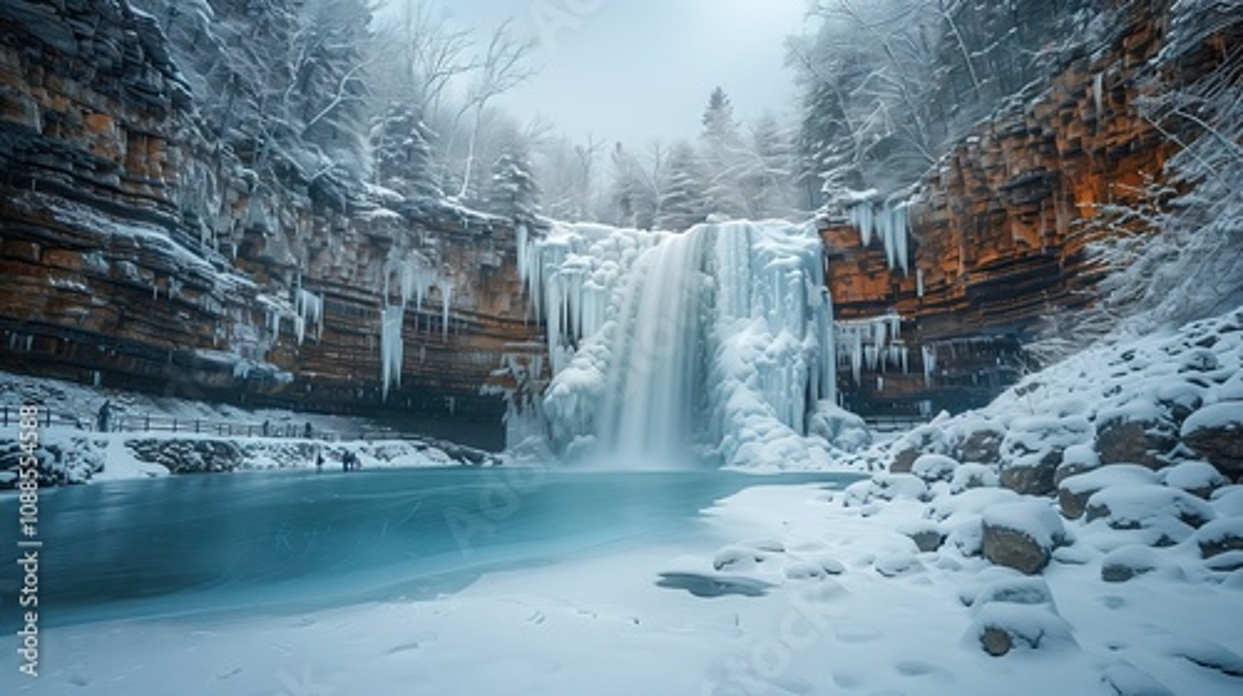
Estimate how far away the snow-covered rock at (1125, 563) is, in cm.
323.7
